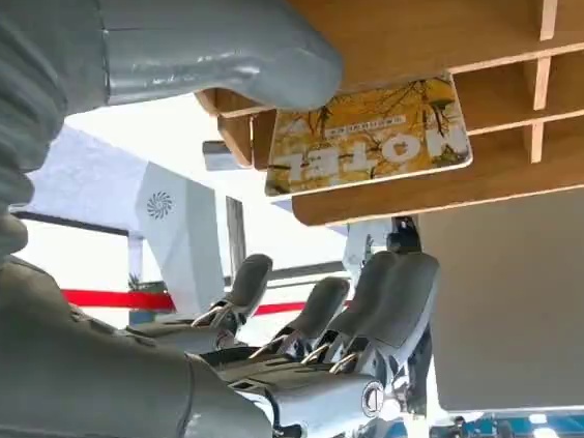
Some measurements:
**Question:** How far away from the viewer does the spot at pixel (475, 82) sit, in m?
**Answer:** It's roughly 0.149 m from the lens.

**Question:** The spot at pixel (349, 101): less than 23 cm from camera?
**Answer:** yep

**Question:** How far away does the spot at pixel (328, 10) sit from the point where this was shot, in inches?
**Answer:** 5.5 in from the camera.

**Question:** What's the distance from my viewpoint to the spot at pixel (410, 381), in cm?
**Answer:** I'd say 204.3 cm.

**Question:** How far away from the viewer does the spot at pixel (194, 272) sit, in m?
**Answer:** Roughly 1.464 m from the viewpoint.

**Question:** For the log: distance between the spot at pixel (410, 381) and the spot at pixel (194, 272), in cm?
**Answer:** Straight line: 119.2 cm.

